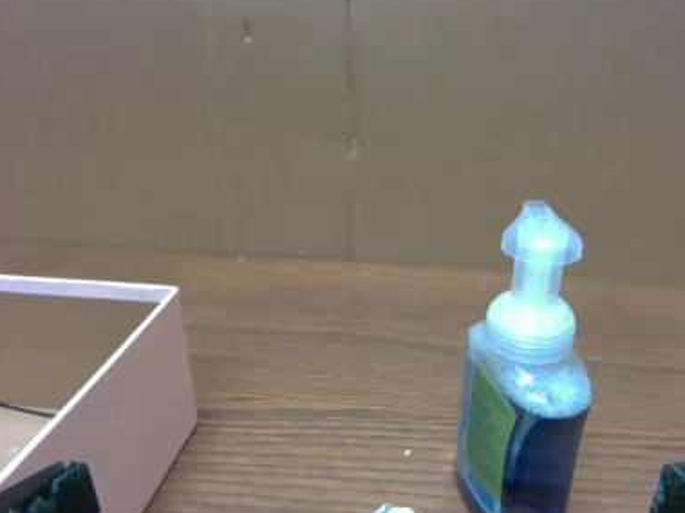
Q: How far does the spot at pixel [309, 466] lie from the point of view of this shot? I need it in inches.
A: Relative to the camera, the spot at pixel [309, 466] sits at a depth of 14.2 in.
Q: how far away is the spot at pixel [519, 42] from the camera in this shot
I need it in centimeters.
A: The spot at pixel [519, 42] sits 52.6 cm from the camera.
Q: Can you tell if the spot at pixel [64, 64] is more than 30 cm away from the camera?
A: Yes.
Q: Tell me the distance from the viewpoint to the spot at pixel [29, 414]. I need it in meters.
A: The spot at pixel [29, 414] is at a depth of 0.408 m.
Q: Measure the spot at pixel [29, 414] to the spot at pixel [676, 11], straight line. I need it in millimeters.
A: A string stretched from the spot at pixel [29, 414] to the spot at pixel [676, 11] would measure 598 mm.
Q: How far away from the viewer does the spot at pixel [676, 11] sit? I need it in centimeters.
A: The spot at pixel [676, 11] has a depth from the camera of 49.2 cm.
